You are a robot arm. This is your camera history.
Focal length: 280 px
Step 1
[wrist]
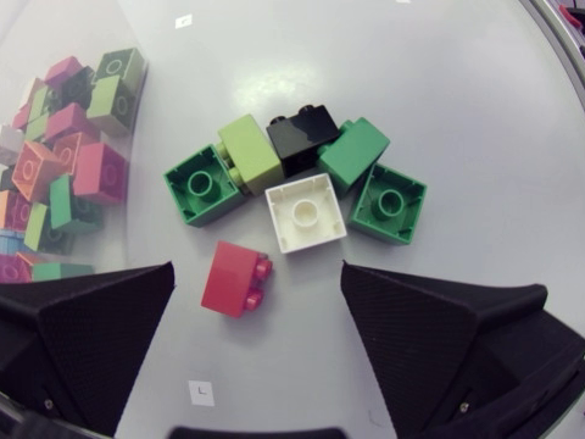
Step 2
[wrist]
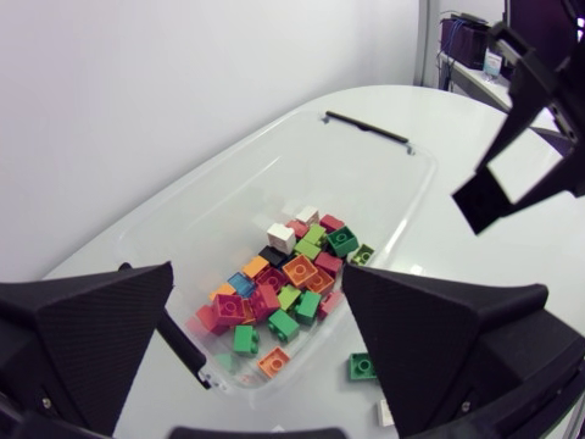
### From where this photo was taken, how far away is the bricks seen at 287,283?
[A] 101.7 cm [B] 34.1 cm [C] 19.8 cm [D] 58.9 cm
[B]

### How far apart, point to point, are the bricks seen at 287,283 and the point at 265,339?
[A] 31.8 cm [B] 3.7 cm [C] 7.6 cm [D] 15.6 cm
[C]

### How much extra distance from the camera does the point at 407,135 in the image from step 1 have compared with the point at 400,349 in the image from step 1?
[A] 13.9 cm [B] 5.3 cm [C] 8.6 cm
[C]

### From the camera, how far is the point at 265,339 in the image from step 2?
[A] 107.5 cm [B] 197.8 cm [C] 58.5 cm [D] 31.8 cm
[D]

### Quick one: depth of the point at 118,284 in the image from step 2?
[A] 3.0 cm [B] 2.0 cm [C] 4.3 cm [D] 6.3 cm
[D]

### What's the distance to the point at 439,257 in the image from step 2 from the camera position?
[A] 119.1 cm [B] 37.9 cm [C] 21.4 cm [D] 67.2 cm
[B]

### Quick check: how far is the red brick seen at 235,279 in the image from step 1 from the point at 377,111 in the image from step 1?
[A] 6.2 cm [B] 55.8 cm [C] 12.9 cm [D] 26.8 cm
[C]

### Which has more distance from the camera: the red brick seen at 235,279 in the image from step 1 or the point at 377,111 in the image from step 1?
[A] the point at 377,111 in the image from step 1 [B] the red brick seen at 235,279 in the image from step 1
[A]

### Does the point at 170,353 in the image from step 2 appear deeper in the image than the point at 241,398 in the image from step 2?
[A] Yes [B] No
[A]

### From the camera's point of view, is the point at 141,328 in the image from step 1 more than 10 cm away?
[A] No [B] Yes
[A]

